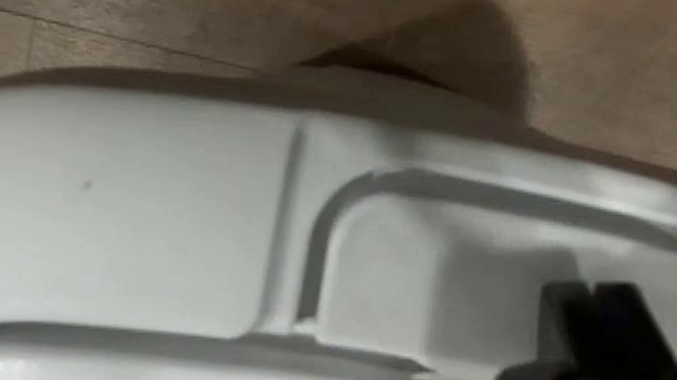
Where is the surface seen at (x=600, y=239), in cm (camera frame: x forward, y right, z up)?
(16.6, 4.6, -0.9)

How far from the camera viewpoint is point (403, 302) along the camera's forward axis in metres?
0.17

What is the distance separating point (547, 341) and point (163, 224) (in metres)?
0.07

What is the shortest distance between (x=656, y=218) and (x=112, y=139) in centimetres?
9.5

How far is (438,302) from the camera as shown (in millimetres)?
165

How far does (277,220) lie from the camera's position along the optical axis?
0.17 meters

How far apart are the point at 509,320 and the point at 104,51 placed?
23.05 inches

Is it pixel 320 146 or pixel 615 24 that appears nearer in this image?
pixel 320 146

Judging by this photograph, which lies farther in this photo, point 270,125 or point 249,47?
point 249,47

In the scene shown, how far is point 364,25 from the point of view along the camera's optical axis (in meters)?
0.70

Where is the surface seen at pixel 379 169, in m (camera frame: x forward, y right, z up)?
(0.166, 0.007, 0.003)

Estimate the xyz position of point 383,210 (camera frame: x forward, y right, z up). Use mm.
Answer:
(165, 8, -4)

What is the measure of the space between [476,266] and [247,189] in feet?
0.14

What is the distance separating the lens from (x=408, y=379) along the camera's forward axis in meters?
0.17

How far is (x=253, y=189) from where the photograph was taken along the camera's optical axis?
0.17 m

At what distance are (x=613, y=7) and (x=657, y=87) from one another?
0.222ft

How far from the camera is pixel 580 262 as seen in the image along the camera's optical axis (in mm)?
166

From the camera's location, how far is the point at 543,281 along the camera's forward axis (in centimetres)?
16.5

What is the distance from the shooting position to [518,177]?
167mm

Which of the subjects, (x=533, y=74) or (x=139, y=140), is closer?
(x=139, y=140)
